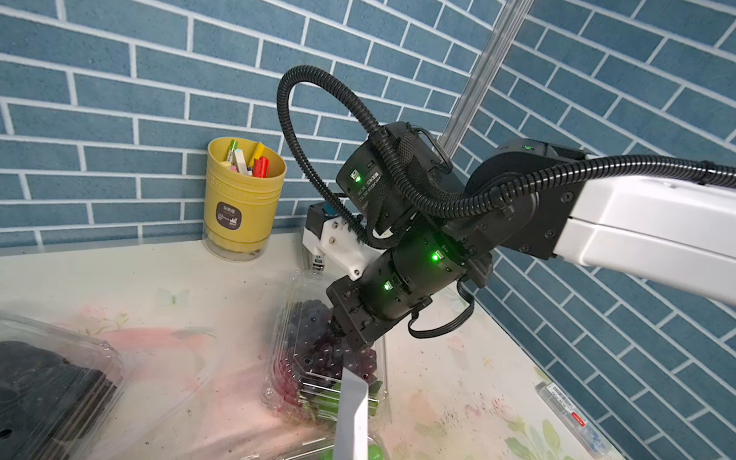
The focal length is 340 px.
depth of the black berry box at (2, 388)
Use cm.
Answer: I'd say 24.7cm.
Between the surface at (17, 236) and the surface at (361, 309), which is at greater depth?
Answer: The farther one is the surface at (17, 236).
I'm wondering how far the surface at (17, 236) is from the surface at (702, 116). Use cm.
Answer: It's about 99.5cm.
Is the surface at (660, 318) at less than 120cm from the camera? (yes/no)
Answer: yes
the depth at the surface at (685, 115)? Use cm.
Answer: Its depth is about 57.3cm.
Next, the distance between the black berry box at (2, 388) and the surface at (361, 309). Use cm.
Answer: Around 29.8cm.
From where this photo was taken, how far away is the surface at (702, 116)? Use cm.
Answer: Its depth is about 55.9cm.
